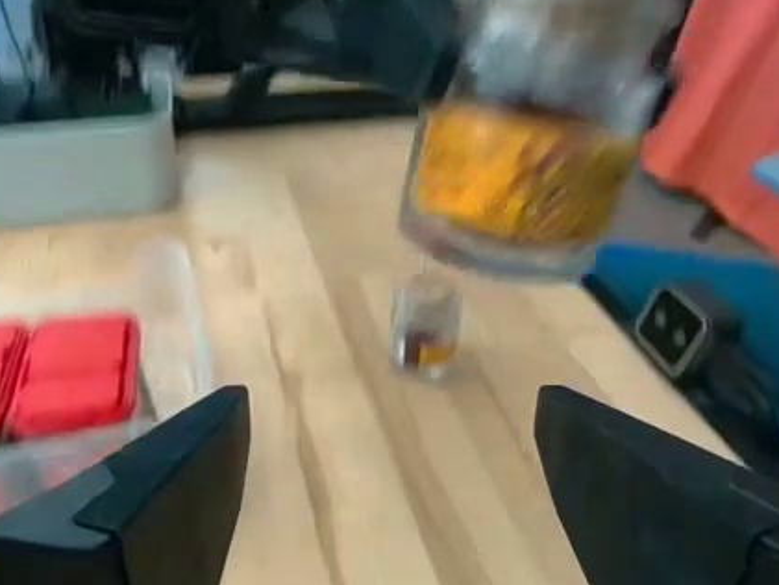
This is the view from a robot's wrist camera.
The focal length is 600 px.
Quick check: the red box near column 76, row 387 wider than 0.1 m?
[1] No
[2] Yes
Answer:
[1] No
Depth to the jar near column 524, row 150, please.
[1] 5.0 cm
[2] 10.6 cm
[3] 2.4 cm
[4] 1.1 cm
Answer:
[2] 10.6 cm
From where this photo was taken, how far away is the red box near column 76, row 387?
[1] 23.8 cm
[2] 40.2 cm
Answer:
[1] 23.8 cm
